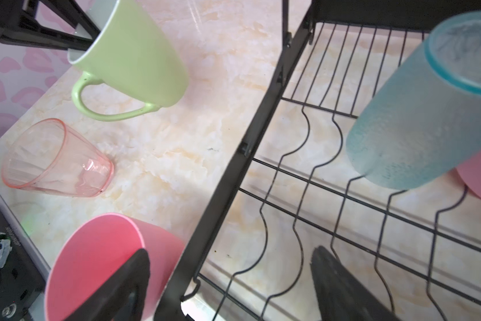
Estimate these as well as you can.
Operator: Knock the frosted teal tumbler @ <434, 115> into the pale-green mug: which way does the pale-green mug go on camera, right or left?
A: left
B: right
Robot: A
Operator: Explaining to a person looking back at the camera: is the pale-green mug on their right or left relative to the frosted teal tumbler @ <434, 115>?
A: left
B: right
Robot: B
Operator: Which of the frosted teal tumbler @ <434, 115> or the pale-green mug could the wrist camera touch with a shorter straight move?
A: the frosted teal tumbler
B: the pale-green mug
Robot: A
